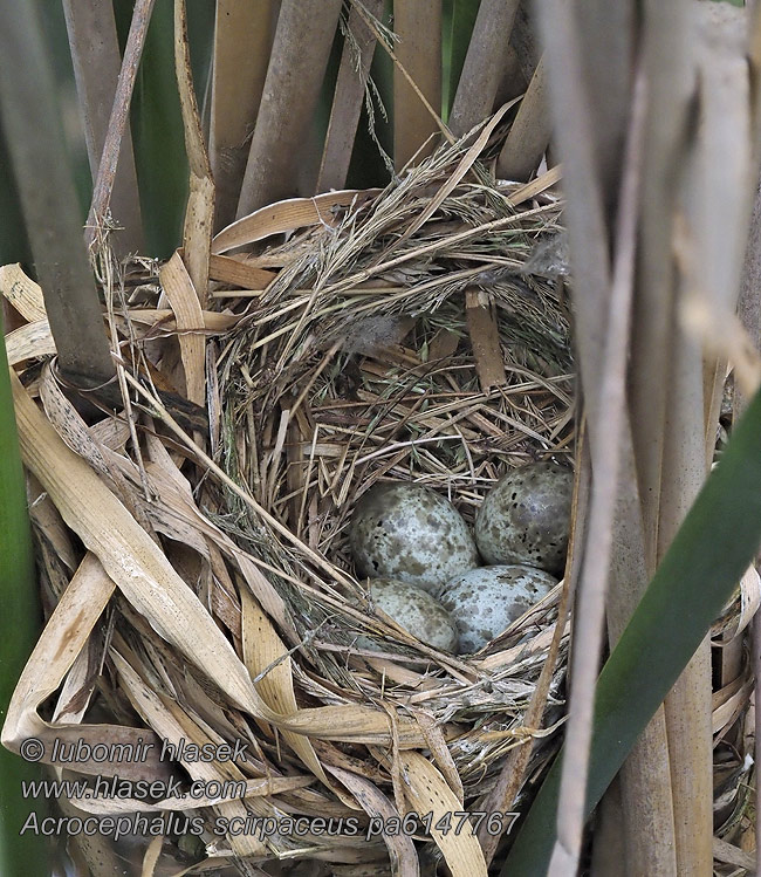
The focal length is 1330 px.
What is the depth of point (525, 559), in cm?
20.2
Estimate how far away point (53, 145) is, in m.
0.126
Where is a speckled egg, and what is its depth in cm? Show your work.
Location: (410, 536)
Edge pixels: (351, 516), (478, 559)
Size in pixels = sqrt((478 - 351)^2 + (559 - 516)^2) = 134 px
True size: about 2.0 cm
Distance = focal length * true size / size in pixels = 1330 * 2.0 / 134 = 19.9 cm
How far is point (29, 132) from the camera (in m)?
0.124
